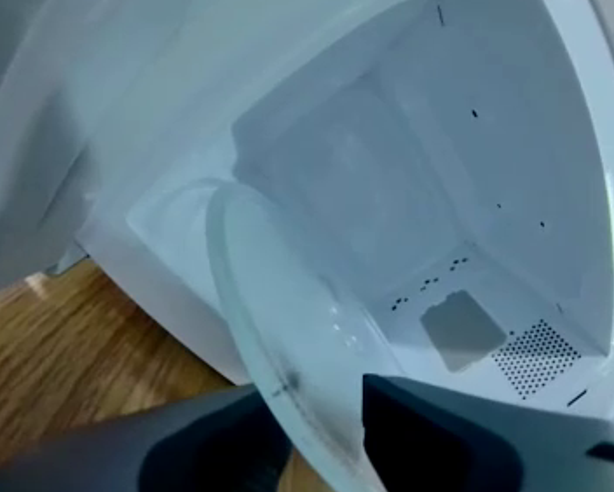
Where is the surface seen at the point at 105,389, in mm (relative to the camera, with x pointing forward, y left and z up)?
(84, 81, -57)

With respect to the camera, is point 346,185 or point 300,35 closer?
point 300,35

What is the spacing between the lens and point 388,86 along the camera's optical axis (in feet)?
0.83

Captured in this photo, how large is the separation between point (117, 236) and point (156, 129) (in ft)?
0.14

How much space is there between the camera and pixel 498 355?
20.5cm

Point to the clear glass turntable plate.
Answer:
(285,307)

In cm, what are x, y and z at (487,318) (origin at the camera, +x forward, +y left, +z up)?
(24.3, -19.4, -7.9)

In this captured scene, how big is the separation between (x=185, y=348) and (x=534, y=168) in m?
0.26

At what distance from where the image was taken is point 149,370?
106 millimetres

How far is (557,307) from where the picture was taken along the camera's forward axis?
0.18 meters

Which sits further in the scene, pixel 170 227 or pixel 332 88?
pixel 332 88

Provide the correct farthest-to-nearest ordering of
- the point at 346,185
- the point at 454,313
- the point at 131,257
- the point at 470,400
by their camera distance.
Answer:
the point at 346,185
the point at 454,313
the point at 131,257
the point at 470,400

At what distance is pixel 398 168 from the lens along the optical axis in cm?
31.4

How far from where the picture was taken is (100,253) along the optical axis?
91 mm

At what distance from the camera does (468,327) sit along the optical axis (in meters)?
0.25

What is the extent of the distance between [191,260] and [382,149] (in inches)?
10.85

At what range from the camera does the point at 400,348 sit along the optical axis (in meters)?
0.30

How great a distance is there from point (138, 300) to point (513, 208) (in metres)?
0.30
